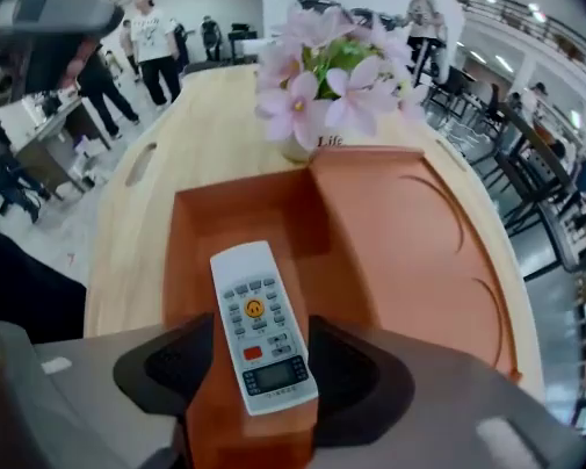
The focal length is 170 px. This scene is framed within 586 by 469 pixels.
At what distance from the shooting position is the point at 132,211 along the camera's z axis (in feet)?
0.584

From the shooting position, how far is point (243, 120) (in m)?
0.298

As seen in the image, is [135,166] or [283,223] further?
[135,166]

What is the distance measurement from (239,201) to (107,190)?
0.837 ft

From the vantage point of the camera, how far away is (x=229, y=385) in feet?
0.375

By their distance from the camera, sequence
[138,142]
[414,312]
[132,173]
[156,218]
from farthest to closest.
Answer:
[138,142] → [132,173] → [156,218] → [414,312]

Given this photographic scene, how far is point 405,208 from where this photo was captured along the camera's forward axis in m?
0.133

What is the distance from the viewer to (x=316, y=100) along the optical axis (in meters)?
0.138

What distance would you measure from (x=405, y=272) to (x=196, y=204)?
0.179 metres

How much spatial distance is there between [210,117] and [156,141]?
0.123 m

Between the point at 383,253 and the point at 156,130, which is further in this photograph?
the point at 156,130

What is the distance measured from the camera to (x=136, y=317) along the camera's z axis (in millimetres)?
125

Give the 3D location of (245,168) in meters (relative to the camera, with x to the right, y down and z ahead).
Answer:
(-0.065, -0.092, 0.229)

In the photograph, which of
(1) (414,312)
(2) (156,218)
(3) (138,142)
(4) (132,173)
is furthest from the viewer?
(3) (138,142)

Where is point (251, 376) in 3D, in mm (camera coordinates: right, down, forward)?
(-27, 106, 107)

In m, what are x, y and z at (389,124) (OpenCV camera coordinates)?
(0.228, -0.247, 0.348)

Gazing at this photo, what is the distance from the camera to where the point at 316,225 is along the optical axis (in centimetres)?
18.9

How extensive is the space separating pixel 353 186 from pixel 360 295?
82 millimetres

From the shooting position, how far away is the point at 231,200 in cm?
16.2

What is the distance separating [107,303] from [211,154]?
249 millimetres

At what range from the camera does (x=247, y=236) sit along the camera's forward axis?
177mm

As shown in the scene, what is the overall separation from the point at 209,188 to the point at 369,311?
0.154 meters

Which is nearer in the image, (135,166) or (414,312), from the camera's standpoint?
(414,312)
